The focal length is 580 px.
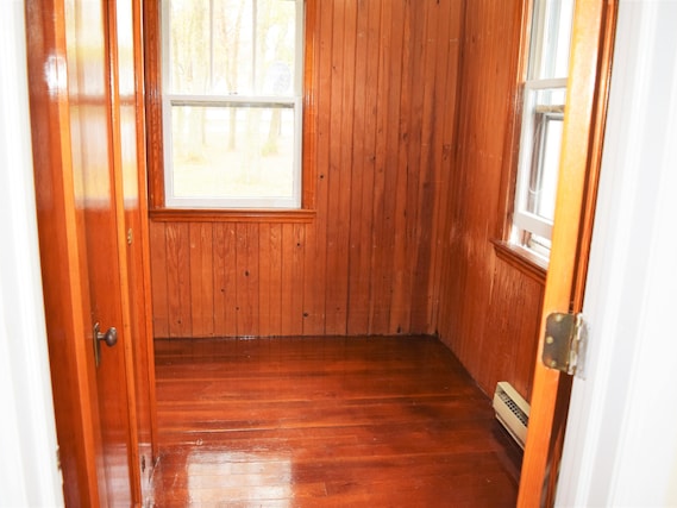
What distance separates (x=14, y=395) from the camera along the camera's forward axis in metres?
0.78

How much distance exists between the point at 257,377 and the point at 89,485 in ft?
7.51

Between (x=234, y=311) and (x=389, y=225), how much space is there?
46.6 inches

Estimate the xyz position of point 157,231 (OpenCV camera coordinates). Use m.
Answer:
(-1.16, -0.15, 3.70)

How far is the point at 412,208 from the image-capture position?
3.89 m

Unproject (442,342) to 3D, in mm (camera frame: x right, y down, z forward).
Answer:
(704, 599, 3969)

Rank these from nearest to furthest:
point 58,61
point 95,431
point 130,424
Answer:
point 58,61, point 95,431, point 130,424

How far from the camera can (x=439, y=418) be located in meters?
2.96

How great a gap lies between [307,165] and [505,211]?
4.34 feet

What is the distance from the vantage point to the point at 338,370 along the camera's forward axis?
3487 millimetres

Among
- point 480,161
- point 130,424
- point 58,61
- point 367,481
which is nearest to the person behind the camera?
point 58,61

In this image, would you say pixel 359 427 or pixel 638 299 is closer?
pixel 638 299

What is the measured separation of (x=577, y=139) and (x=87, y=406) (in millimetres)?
935

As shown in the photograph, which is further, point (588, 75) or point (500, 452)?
point (500, 452)

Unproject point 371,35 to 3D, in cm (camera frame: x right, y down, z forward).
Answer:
(20, -135, 359)

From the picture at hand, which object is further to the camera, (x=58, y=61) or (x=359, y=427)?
(x=359, y=427)

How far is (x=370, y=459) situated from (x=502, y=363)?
898mm

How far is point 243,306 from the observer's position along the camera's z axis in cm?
388

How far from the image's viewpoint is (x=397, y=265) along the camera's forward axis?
13.0ft

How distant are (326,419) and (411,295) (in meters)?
1.36

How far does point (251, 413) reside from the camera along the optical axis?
2936 millimetres

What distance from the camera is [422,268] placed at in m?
3.98

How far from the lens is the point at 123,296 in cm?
158
